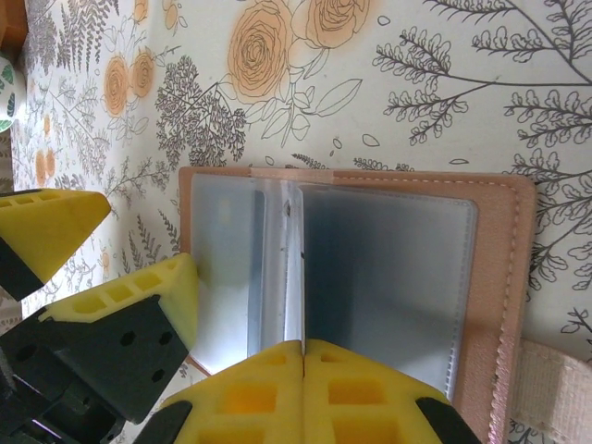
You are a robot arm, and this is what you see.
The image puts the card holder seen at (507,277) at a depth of 9.0 cm.
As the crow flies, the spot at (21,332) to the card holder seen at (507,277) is 15.1 cm.
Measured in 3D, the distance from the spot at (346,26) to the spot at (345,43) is 0.5 cm.
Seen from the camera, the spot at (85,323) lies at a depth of 12.3 cm.
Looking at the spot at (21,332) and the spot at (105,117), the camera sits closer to the spot at (21,332).
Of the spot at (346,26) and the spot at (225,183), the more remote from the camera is the spot at (225,183).
